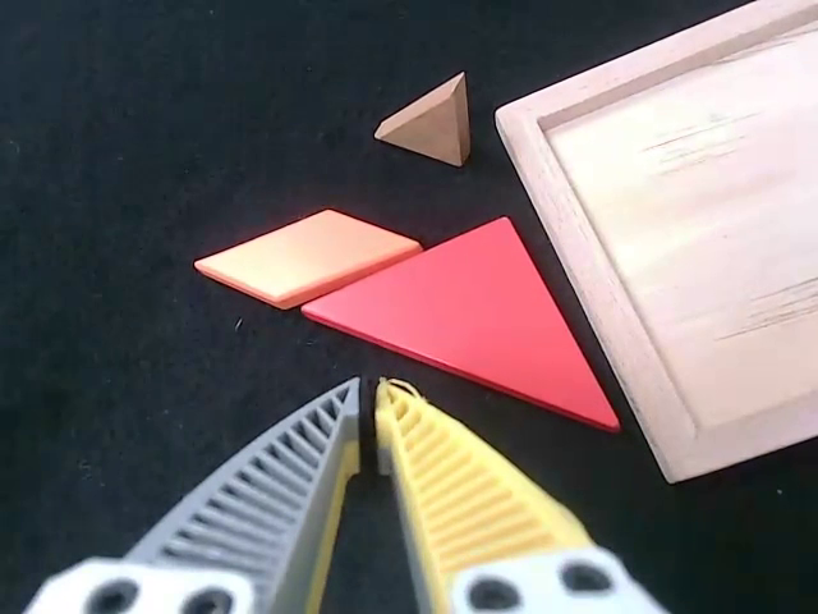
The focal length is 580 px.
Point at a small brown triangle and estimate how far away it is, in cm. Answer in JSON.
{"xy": [428, 122], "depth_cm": 17.5}
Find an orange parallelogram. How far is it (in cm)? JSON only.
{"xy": [308, 255], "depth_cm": 18.2}
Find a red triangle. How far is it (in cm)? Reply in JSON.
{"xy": [473, 314], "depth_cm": 16.3}
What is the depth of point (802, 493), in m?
0.14
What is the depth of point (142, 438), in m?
0.18
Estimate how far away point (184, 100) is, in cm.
22.9
